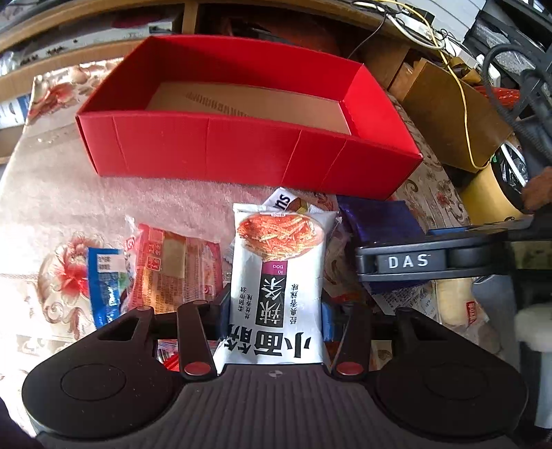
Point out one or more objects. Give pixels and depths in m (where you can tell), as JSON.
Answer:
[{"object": "large open red cardboard box", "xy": [242, 152], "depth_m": 0.181}, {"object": "pink-and-orange wrapped cake bar", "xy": [176, 262], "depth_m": 0.142}, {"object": "floral-patterned counter", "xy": [55, 193], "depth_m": 0.166}, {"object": "blue-and-white plastic sachet", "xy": [107, 279]}]

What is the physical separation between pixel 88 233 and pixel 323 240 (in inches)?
6.72

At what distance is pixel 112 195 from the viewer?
0.594 ft

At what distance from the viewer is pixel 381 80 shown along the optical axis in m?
0.48

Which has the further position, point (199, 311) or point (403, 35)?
point (403, 35)

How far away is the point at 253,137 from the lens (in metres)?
0.17

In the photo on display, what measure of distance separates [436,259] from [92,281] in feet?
0.70

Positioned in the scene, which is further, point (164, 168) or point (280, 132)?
point (164, 168)

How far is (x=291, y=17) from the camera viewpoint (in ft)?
1.18

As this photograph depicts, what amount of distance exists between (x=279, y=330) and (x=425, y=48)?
1.776 ft

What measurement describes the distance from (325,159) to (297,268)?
98 millimetres

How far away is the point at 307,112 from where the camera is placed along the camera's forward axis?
28.9 centimetres

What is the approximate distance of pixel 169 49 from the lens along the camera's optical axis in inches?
9.25

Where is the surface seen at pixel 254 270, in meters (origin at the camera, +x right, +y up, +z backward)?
(-0.011, -0.019, -0.133)

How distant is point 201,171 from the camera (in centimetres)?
19.6

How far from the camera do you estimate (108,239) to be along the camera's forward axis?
163 millimetres

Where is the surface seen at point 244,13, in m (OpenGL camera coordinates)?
(-0.054, 0.378, -0.322)

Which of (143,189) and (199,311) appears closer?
(199,311)
